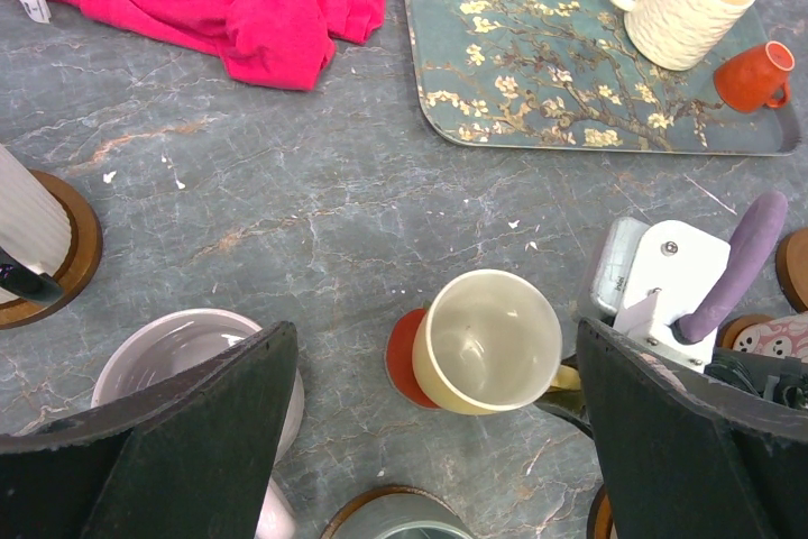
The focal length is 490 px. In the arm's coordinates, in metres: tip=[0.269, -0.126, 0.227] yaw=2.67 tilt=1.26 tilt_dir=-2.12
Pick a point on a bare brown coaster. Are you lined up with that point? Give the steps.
Bare brown coaster: pixel (1, 317)
Where the gripper would land, going straight down: (360, 404)
Error right in the image ≈ -0.222 m
Error up in the image ≈ 0.044 m
Image right, in the arm's axes = (cos(yaw), sin(yaw)) = (cos(2.67), sin(2.67)) = (-0.891, 0.454)
Image up, in the arm's axes = (-sin(yaw), cos(yaw)) = (-0.454, -0.891)
Move = error right · image right + error up · image up = -0.222 · (-0.891, 0.454) + 0.044 · (-0.454, -0.891) = (0.178, -0.140) m
New position = tip + move = (0.269, -0.126) + (0.178, -0.140) = (0.447, -0.266) m
Distance to move = √(0.178² + (-0.140)²) = 0.226 m
Lined up (within 0.02 m)? 0.226 ≥ 0.02, so no
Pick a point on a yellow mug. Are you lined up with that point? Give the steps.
Yellow mug: pixel (487, 343)
Where the gripper would land, going straight down: (360, 404)
Error right in the image ≈ 0.088 m
Error up in the image ≈ 0.044 m
Image right, in the arm's axes = (cos(yaw), sin(yaw)) = (cos(2.67), sin(2.67)) = (-0.891, 0.454)
Image up, in the arm's axes = (-sin(yaw), cos(yaw)) = (-0.454, -0.891)
Move = error right · image right + error up · image up = 0.088 · (-0.891, 0.454) + 0.044 · (-0.454, -0.891) = (-0.098, 0.001) m
New position = tip + move = (0.269, -0.126) + (-0.098, 0.001) = (0.171, -0.125) m
Distance to move = √((-0.098)² + 0.001²) = 0.098 m
Lined up (within 0.02 m)? 0.098 ≥ 0.02, so no
